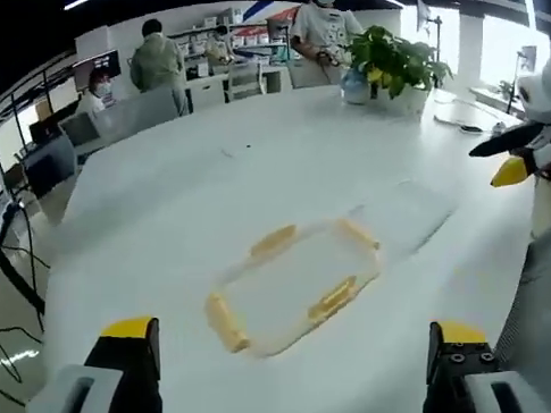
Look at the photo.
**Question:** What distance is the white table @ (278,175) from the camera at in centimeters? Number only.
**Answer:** 44.7

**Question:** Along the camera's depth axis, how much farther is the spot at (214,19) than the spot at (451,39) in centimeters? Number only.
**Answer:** 166.6

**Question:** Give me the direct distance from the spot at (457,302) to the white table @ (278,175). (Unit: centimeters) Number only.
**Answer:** 35.8

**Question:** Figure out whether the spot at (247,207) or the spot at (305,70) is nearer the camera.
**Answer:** spot at (247,207)

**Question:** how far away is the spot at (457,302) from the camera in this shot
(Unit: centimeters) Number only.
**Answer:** 19.3

